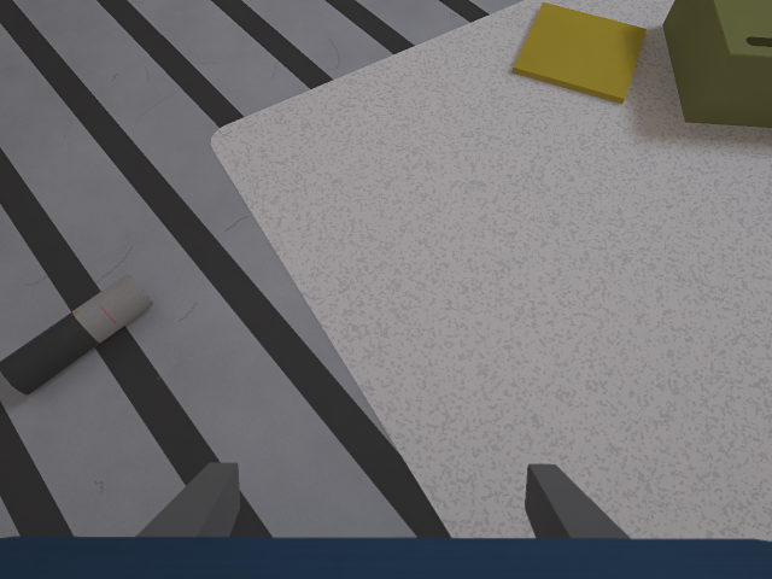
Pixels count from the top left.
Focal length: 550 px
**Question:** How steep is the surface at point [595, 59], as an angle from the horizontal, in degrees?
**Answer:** Approx. 0 deg.

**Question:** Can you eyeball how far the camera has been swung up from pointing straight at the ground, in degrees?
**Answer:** Approx. 28 deg.

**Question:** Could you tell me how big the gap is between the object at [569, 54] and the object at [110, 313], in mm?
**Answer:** Approx. 194 mm.

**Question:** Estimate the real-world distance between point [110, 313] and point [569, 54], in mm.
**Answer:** Approx. 235 mm.

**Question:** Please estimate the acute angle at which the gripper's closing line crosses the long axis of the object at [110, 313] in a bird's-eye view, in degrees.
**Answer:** Approx. 44 deg.

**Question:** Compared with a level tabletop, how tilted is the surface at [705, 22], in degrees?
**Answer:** Approx. 90 deg.

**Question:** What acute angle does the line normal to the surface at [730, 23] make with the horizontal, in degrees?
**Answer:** Approx. 90 deg.

